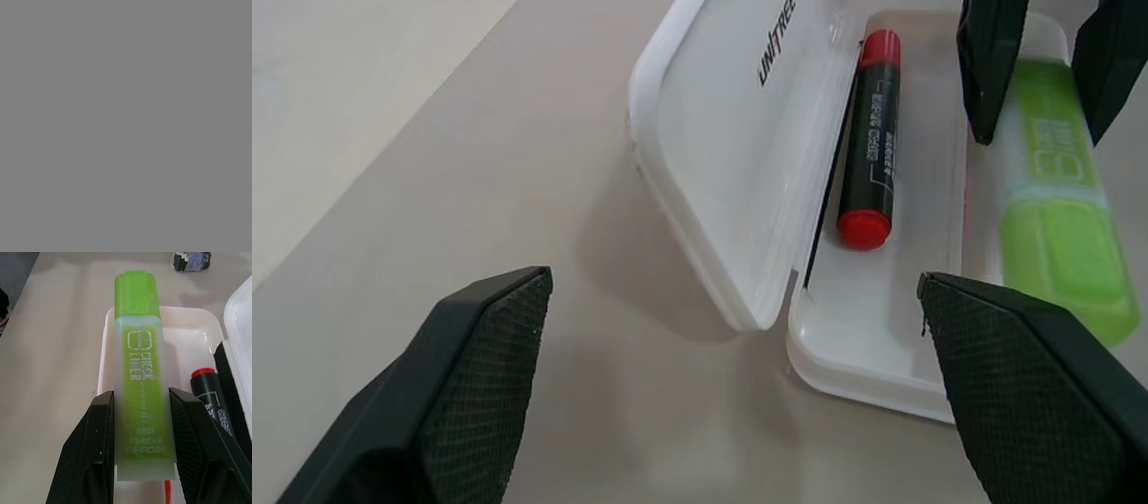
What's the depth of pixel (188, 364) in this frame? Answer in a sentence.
The camera is separated from pixel (188, 364) by 15.7 centimeters.
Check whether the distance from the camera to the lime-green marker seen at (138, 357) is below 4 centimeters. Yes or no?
no
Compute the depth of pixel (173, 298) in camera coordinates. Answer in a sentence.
The distance between the camera and pixel (173, 298) comes out to 20.5 centimeters.
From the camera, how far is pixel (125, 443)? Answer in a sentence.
Pixel (125, 443) sits 8.3 centimeters from the camera.
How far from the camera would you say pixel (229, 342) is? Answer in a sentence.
Judging by eye, pixel (229, 342) is 15.7 centimeters from the camera.
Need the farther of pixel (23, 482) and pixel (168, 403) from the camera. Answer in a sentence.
As for pixel (23, 482) and pixel (168, 403), the farther away is pixel (23, 482).
